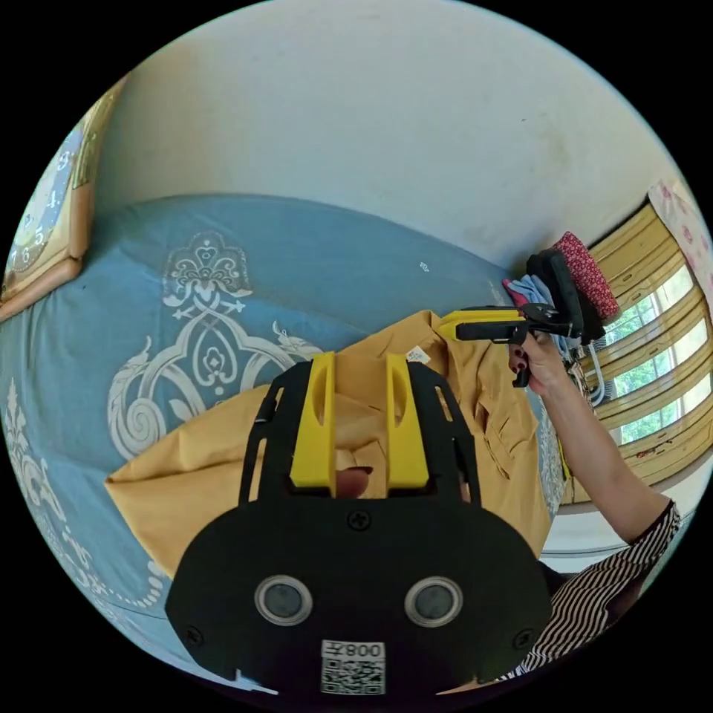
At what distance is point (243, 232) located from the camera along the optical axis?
25.6cm

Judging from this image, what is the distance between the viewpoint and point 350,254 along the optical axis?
0.343m

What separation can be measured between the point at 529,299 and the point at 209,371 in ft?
3.440

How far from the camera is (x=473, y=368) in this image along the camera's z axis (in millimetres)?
354

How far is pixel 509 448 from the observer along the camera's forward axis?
365 mm

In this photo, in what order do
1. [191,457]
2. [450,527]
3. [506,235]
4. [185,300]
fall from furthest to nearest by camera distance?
[506,235]
[185,300]
[191,457]
[450,527]

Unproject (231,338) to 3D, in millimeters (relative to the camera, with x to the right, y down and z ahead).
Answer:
(-144, -28, 208)

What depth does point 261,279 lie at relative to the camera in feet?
0.811

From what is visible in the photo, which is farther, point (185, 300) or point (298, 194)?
point (298, 194)

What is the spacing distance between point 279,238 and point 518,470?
68.3 centimetres

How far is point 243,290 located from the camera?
232mm

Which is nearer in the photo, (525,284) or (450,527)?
(450,527)

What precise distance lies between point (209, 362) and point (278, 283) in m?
0.137

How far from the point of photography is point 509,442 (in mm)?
373

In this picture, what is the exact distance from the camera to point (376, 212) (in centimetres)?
43.8

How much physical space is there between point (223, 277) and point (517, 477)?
677mm

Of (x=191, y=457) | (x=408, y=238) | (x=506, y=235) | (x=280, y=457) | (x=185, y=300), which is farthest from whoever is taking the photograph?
(x=506, y=235)

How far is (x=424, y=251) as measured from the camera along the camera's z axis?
48.0 centimetres

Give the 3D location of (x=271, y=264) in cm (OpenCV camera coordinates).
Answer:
(-12.5, -14.1, 26.2)

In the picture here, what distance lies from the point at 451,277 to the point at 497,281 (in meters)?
0.441

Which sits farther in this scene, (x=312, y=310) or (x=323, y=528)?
(x=312, y=310)

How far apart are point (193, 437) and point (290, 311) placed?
0.182m

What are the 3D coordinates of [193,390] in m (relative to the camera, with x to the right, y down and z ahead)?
(-0.169, 0.027, 0.172)
